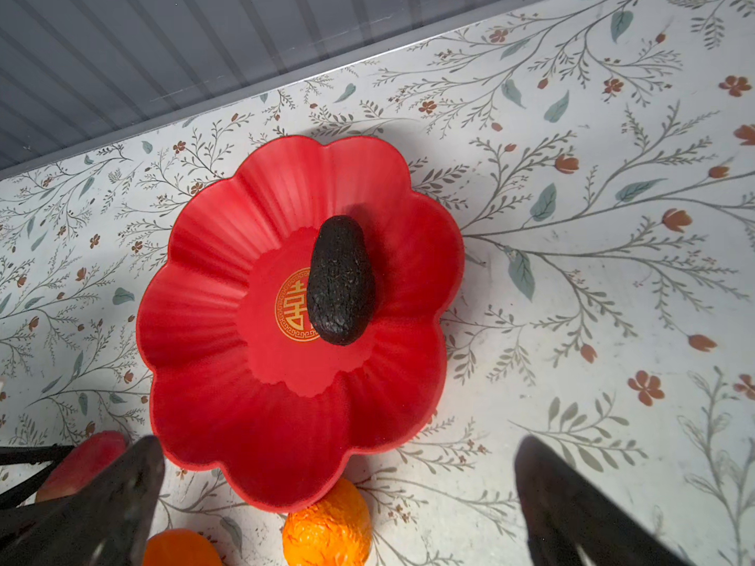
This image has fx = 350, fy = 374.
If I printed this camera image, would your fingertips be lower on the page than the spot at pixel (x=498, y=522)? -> No.
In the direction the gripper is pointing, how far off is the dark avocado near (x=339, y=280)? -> Roughly 14.5 cm.
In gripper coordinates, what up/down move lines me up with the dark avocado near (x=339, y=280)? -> Down 3.4 cm.
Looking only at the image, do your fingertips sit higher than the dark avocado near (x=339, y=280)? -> No.
